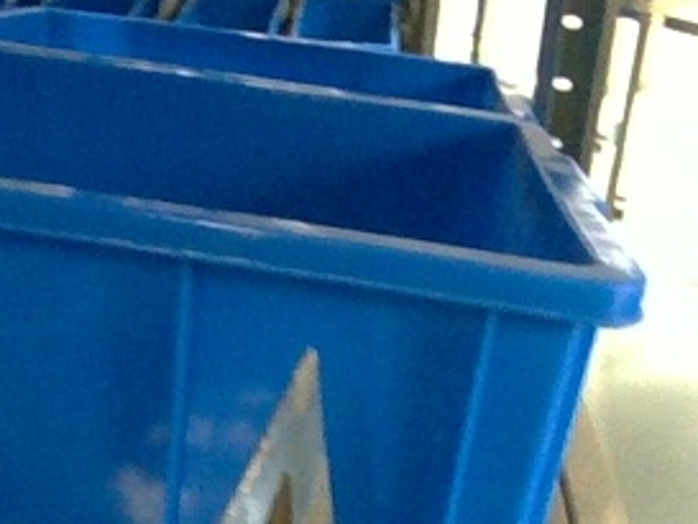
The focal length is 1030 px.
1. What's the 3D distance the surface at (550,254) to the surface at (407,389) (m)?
Approx. 0.106 m
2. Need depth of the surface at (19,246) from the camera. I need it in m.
Approx. 0.324 m
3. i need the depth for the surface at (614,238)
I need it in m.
Approx. 0.368 m
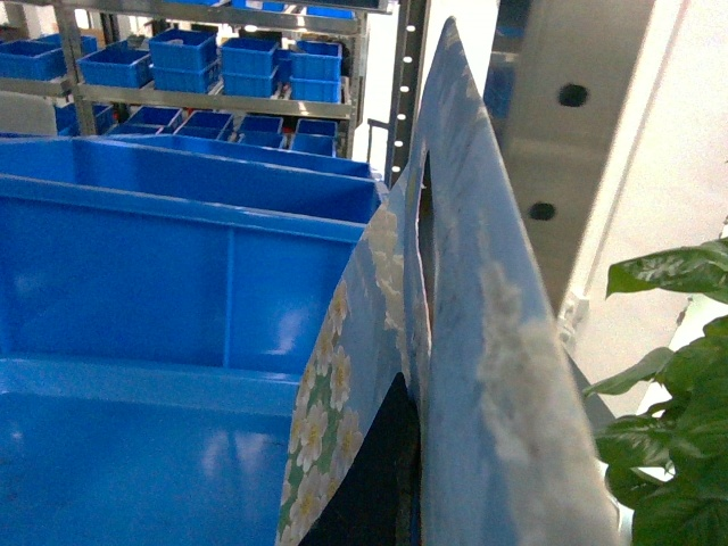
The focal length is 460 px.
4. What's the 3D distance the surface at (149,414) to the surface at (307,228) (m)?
Approx. 0.204 m
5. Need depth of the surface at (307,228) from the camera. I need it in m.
Approx. 0.354 m
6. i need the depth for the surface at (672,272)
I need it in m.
Approx. 0.763 m
